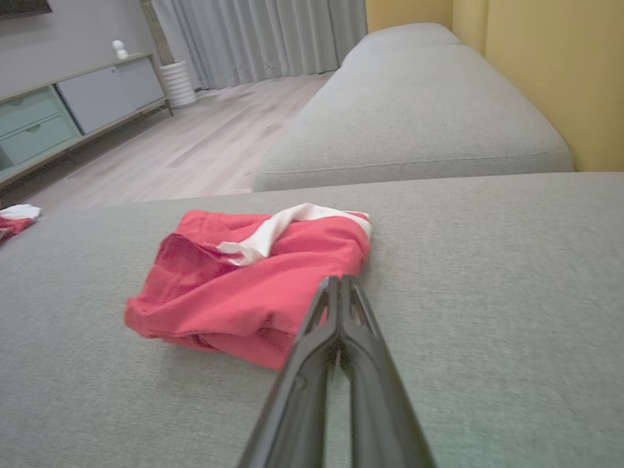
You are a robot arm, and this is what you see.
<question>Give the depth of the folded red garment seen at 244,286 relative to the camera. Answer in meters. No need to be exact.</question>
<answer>Close to 0.20 m.</answer>
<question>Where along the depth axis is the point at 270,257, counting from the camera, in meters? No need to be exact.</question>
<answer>The camera is 0.21 m from the point at 270,257.</answer>
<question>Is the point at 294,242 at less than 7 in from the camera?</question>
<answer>Nope</answer>
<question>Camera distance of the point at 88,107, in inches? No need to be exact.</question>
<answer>About 88 in from the camera.</answer>
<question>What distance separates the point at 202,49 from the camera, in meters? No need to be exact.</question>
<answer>I'd say 3.70 m.</answer>
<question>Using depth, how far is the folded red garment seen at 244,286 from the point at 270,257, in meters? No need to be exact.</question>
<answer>~0.03 m</answer>
